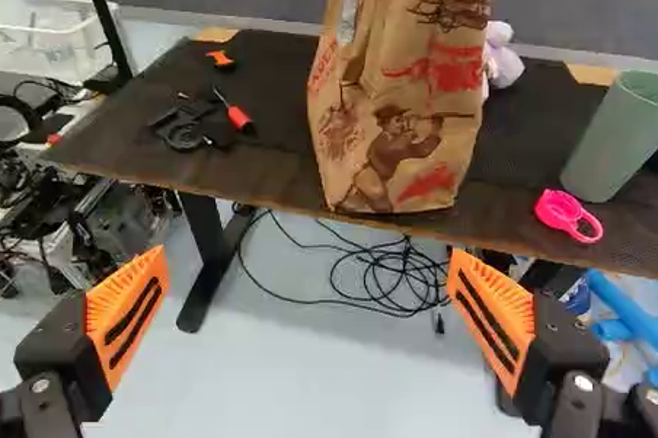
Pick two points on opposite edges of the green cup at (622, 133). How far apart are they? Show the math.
Real size: about 8.4 cm
Edges: (596, 110), (648, 157)
Size in pixels = sqrt((648 - 596)^2 + (157 - 110)^2) = 70 px
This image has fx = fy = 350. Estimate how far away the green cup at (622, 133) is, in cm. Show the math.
Depth = focal length * real size / size in pixels = 350 * 8.4 / 70 = 42.0 cm
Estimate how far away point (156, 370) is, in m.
0.932
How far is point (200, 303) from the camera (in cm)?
104.1
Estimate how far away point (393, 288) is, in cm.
111.8
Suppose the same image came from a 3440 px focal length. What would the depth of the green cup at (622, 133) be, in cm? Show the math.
Depth = focal length * real size / size in pixels = 3440 * 8.4 / 70 = 412.8 cm
